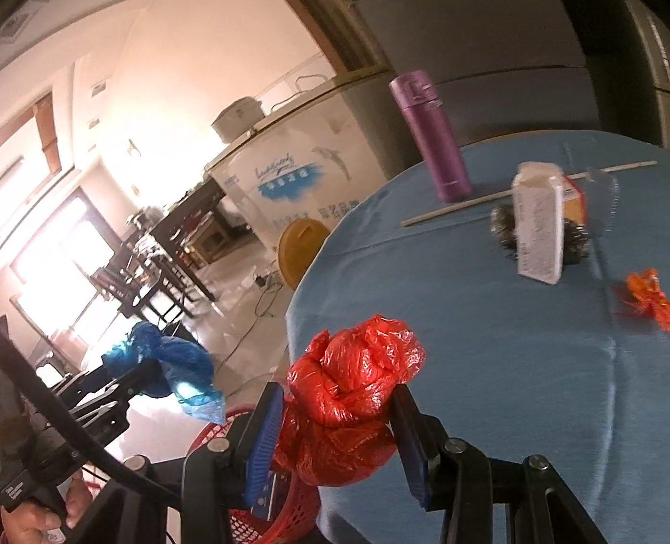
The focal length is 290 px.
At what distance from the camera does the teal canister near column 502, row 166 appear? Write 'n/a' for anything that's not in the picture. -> n/a
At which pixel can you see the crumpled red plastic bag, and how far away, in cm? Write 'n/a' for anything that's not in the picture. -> column 352, row 396, 10.4 centimeters
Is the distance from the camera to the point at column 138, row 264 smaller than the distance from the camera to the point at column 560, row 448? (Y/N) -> N
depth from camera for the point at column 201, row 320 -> 216.6 centimeters
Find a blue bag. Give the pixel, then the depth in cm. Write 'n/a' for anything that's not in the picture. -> column 167, row 358, 19.0 centimeters
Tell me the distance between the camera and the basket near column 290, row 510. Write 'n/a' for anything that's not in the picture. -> 24.1 centimeters
